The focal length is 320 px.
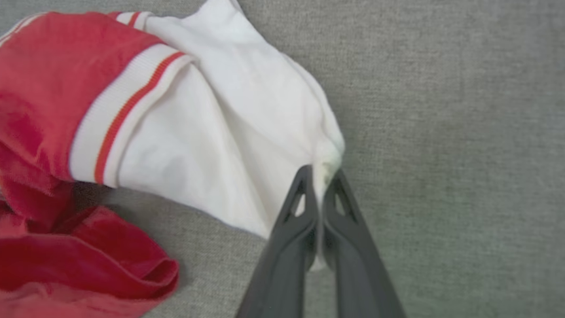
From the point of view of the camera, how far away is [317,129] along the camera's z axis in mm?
120

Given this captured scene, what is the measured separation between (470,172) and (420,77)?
44 mm

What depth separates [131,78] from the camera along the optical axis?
5.01 inches

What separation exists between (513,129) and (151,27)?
0.165m

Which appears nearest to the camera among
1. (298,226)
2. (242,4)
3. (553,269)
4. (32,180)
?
(298,226)

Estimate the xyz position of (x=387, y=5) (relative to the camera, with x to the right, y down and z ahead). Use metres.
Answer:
(0.047, -0.069, 0.139)

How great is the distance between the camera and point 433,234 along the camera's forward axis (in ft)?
0.398

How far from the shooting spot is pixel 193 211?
0.150 meters

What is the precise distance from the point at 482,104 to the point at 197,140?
115 mm

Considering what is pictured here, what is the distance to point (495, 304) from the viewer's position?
113 mm

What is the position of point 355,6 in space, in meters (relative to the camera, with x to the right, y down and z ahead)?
(0.034, -0.070, 0.143)

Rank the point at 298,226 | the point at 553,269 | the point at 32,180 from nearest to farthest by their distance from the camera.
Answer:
the point at 298,226
the point at 553,269
the point at 32,180

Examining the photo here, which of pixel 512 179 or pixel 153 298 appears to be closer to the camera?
pixel 512 179

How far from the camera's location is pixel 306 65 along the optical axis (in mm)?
144

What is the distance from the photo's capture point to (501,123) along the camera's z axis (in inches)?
4.68

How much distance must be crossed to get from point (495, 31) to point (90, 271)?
18.7 cm

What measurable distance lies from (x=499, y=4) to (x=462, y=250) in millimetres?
105

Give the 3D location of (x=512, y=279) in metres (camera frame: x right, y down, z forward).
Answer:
(0.087, 0.046, 0.112)

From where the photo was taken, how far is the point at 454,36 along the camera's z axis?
0.128m

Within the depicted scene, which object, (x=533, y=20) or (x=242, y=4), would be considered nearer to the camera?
(x=533, y=20)

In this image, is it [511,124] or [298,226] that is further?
[511,124]

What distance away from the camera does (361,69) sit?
5.40 inches

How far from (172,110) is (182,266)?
7.1 cm
